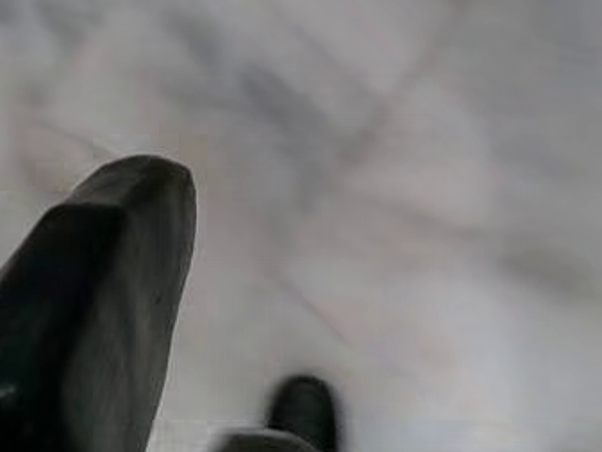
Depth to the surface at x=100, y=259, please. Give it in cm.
6.8
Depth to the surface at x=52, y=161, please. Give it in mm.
743
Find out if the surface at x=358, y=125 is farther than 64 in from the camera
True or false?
false
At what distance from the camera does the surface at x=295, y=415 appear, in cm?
65.3
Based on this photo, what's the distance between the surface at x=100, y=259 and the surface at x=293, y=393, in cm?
61.9
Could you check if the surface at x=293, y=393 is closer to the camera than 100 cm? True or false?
true
